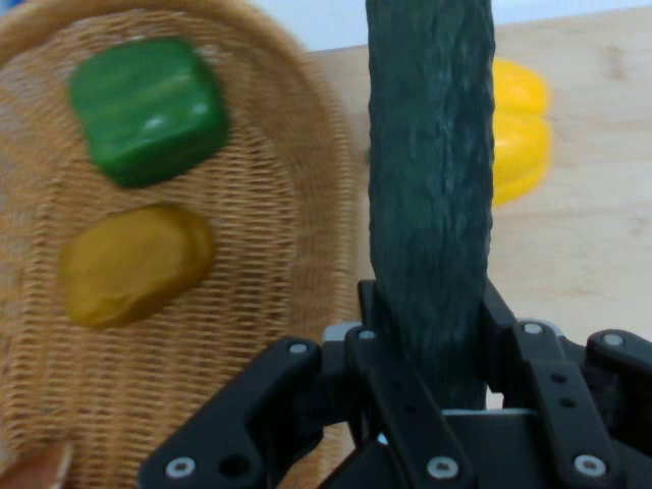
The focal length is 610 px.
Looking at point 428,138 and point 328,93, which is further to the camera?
point 328,93

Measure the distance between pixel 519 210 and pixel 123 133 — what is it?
0.753ft

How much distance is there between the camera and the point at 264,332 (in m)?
0.364

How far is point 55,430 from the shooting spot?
377mm

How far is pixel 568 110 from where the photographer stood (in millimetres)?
372

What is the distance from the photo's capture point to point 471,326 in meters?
0.167

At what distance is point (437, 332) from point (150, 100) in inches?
9.46

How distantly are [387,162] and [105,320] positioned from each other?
9.15 inches

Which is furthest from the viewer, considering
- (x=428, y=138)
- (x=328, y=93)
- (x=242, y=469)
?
(x=328, y=93)

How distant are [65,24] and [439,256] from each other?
304 millimetres

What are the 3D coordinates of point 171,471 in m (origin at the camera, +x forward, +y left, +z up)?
(0.101, 0.025, -0.037)

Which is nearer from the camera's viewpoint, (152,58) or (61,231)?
(152,58)

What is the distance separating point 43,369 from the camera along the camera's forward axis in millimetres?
386

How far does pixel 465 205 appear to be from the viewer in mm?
160

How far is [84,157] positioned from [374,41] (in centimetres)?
30.0

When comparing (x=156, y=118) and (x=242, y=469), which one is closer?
(x=242, y=469)

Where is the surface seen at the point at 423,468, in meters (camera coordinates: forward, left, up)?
(0.094, -0.015, -0.034)

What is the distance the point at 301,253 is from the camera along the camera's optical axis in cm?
36.2

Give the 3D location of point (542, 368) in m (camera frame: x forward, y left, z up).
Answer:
(0.122, -0.042, -0.024)

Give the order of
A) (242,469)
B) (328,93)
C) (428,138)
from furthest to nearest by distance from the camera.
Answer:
(328,93), (428,138), (242,469)

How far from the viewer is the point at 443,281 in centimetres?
16.2

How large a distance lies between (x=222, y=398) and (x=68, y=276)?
0.251 m

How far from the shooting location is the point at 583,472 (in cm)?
9.2
